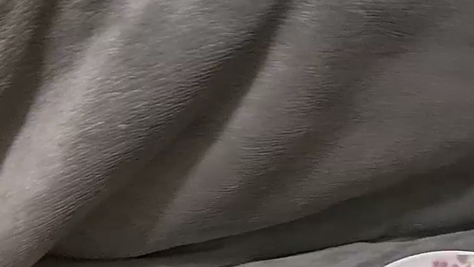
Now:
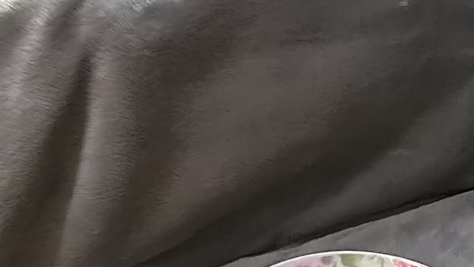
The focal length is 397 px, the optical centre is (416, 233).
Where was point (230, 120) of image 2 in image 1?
[407, 104]
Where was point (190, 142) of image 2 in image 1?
[365, 116]
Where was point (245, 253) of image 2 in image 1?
[361, 239]
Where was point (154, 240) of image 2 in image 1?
[287, 208]
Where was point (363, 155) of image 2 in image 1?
out of view
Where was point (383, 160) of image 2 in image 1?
out of view
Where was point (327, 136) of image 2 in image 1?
out of view
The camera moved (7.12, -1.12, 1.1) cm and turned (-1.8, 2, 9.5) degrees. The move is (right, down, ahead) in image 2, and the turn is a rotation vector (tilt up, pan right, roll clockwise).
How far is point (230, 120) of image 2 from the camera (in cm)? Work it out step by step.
Match in image 1: (407, 104)
Lens distortion: too large to triangulate
Depth by eye ~ 17.7 cm
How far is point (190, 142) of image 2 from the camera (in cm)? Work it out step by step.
Match in image 1: (365, 116)
Lens distortion: too large to triangulate
Depth by eye ~ 16.9 cm
